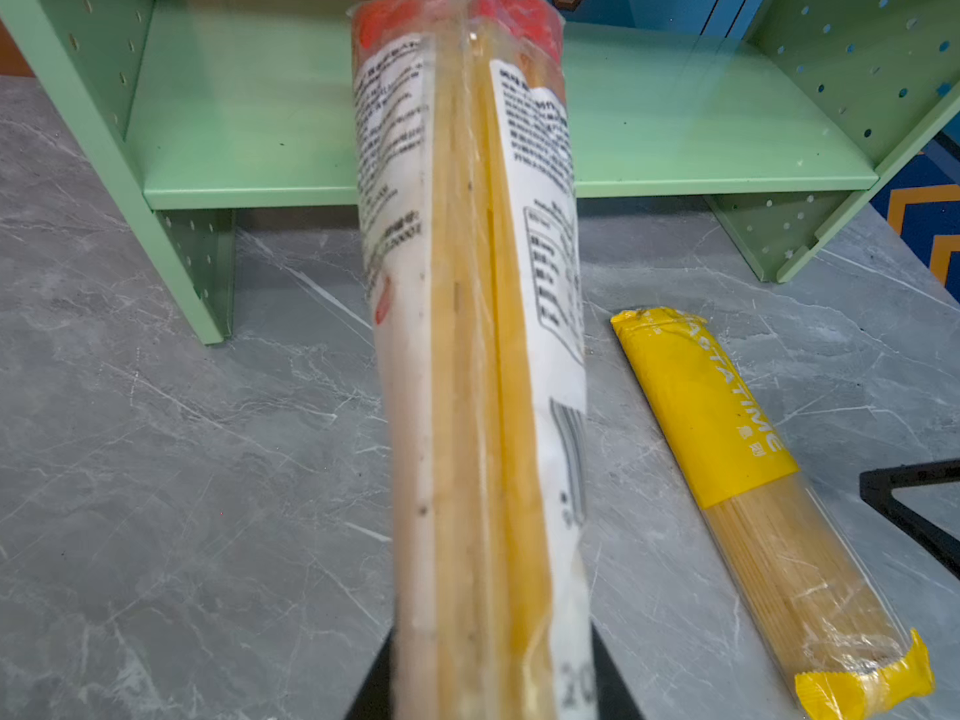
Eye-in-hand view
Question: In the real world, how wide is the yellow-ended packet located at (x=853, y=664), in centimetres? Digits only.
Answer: 7.0

